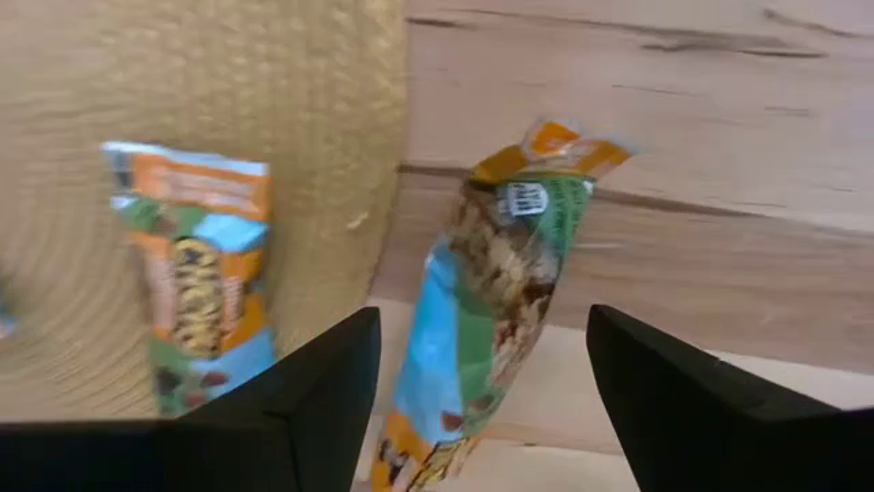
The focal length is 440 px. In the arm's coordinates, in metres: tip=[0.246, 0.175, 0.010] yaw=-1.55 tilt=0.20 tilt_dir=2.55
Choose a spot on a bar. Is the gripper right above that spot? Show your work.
Bar: pixel (485, 295)
Where the gripper would land: (485, 323)
Gap right in the image ≈ -0.001 m
Gap up in the image ≈ 0.011 m
Image right, in the arm's axes = (cos(yaw), sin(yaw)) = (cos(-1.55), sin(-1.55)) = (0.021, -1.000)
Image up, in the arm's axes = (-sin(yaw), cos(yaw)) = (1.000, 0.021)
Move = gap right × image right + gap up × image up = -0.001 × (0.021, -1.000) + 0.011 × (1.000, 0.021) = (0.011, 0.001) m
New position = tip + move = (0.246, 0.175) + (0.011, 0.001) = (0.257, 0.176) m
Distance to move = √(0.011² + 0.001²) = 0.011 m
Lined up (within 0.02 m)? 0.011 < 0.02, so yes
